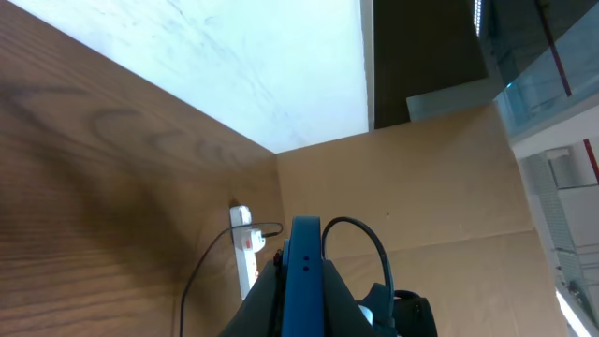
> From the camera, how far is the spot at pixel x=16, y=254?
27.1 cm
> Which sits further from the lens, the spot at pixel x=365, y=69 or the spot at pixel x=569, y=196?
The spot at pixel x=569, y=196
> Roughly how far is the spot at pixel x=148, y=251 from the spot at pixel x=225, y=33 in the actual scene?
32.4 cm
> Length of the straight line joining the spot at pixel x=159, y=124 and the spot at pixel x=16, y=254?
28.5 cm
